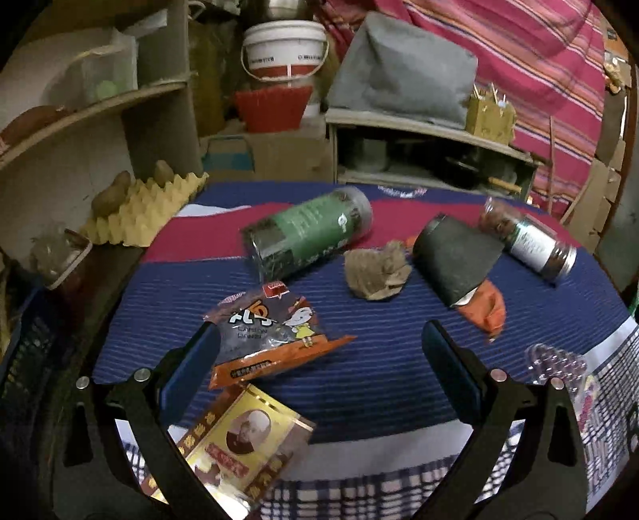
- the orange bag located at (487, 309) depth value: 7.4 inches
- the white bucket located at (283, 48) depth: 22.8 inches
- real distance the white-labelled jar located at (527, 239) to the orange snack wrapper located at (271, 336): 11.8 inches
